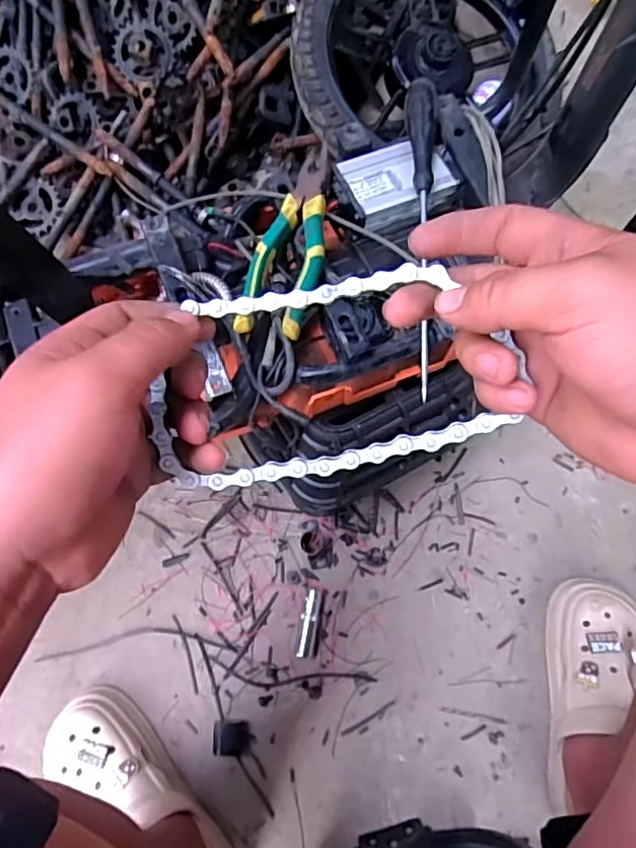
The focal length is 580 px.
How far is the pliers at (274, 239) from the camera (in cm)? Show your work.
Edges: (324, 142), (239, 334)
True size across the view ≈ 18.2 cm
Size in the image = √((324 - 239)² + (334 - 142)²) = 210 px
Distance = focal length × true size / size in the image = 580 × 18.2 / 210 = 50.3 cm
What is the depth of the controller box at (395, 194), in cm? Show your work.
Edges: (341, 201), (449, 165)
True size across the view ≈ 10.7 cm
Size in the image = √((449 - 341)² + (201 - 165)²) = 114 px
Distance = focal length × true size / size in the image = 580 × 10.7 / 114 = 54.4 cm
